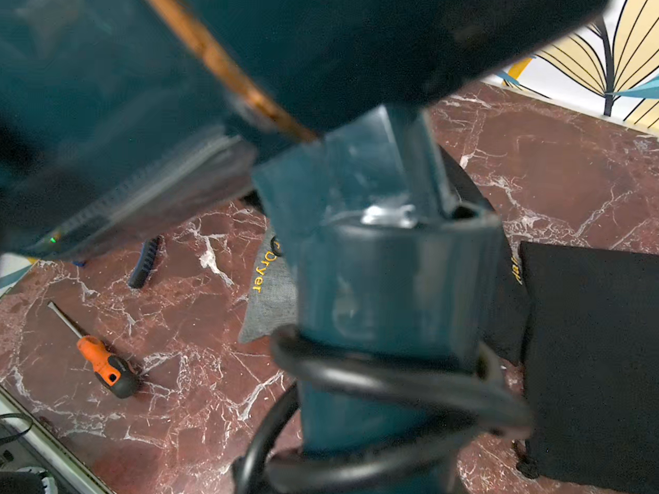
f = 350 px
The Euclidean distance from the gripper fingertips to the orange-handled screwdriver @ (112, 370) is 418 millimetres.
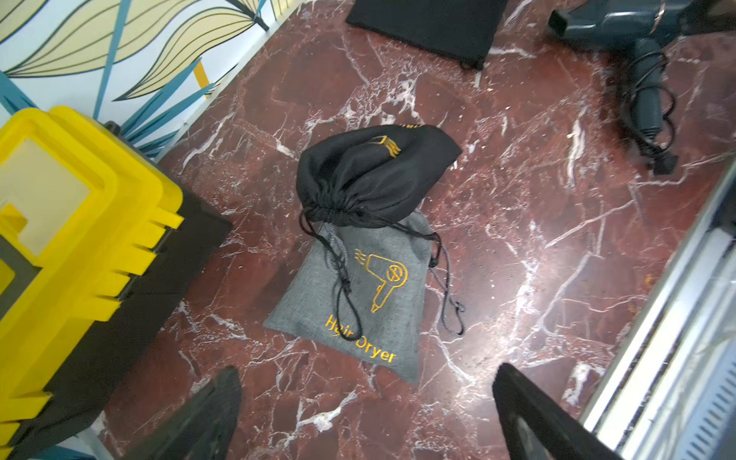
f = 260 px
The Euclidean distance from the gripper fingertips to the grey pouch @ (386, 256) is 204 millimetres.
